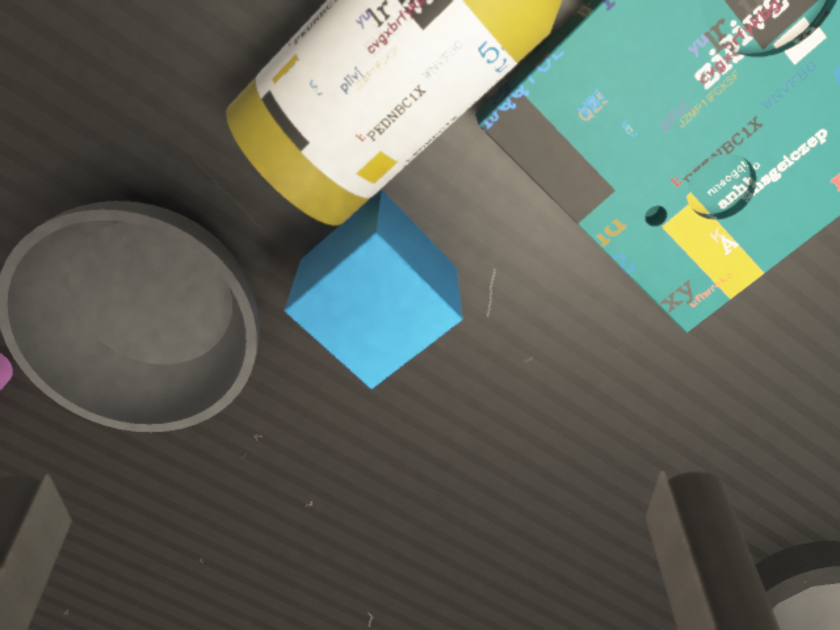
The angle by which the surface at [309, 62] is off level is 45°.
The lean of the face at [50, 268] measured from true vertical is 34°.
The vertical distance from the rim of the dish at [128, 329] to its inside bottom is 0.03 m.
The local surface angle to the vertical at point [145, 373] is 39°.
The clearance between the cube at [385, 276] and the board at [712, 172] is 0.05 m.
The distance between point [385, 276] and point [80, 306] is 0.14 m.
